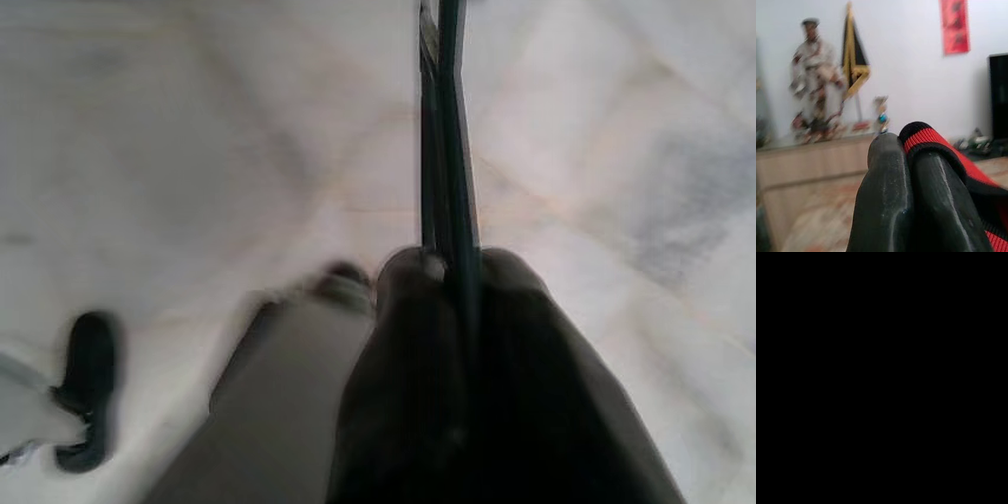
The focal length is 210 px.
Pixel 818,197 appears at a camera distance of 79.6 centimetres.
From where the picture was taken, pixel 769,161 is about 93.5 centimetres away.
The distance between the lens and pixel 915,150 is 7.4 centimetres.
